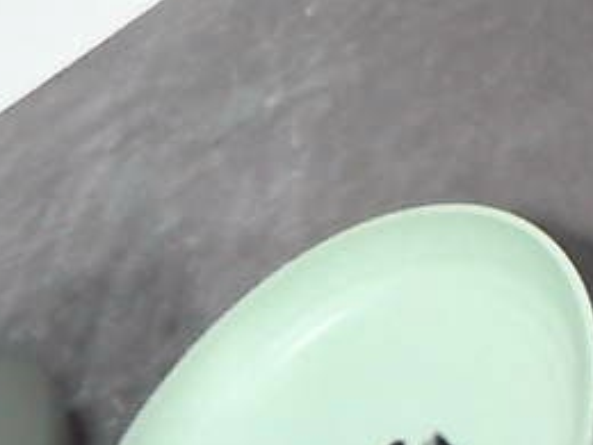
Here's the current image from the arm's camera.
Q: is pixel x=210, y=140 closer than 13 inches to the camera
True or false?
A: false
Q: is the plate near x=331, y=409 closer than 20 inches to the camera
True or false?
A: true
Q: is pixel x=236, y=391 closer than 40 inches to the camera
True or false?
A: true
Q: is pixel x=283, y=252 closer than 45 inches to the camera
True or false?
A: true
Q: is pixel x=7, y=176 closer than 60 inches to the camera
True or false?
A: true
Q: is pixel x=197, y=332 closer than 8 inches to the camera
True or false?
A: false
